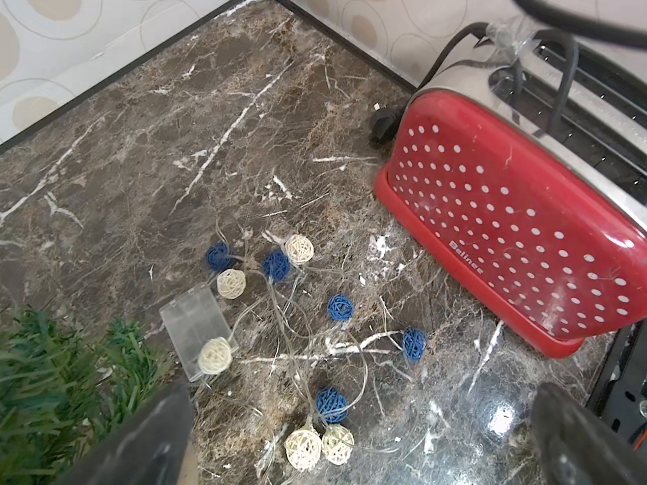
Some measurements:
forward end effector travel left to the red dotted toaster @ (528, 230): 17.1 centimeters
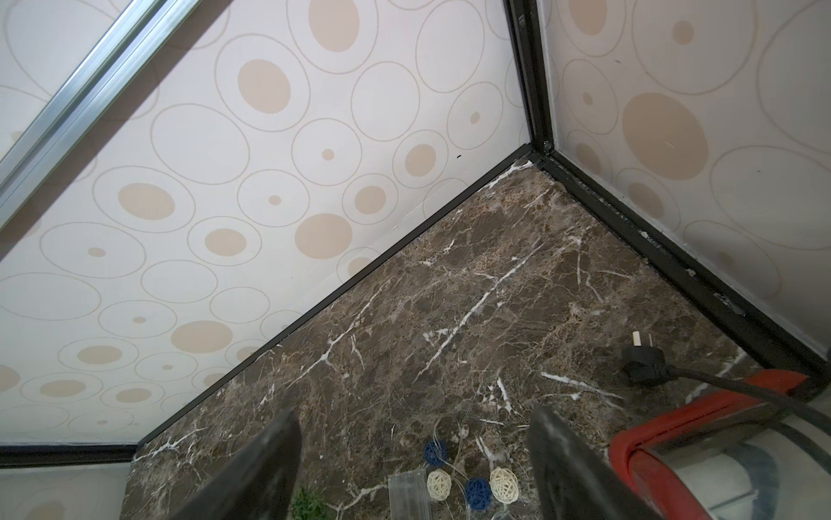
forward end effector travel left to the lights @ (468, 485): 13.6 centimeters
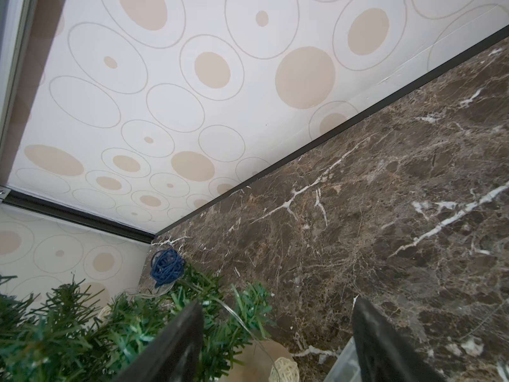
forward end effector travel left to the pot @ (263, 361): 8.4 centimeters
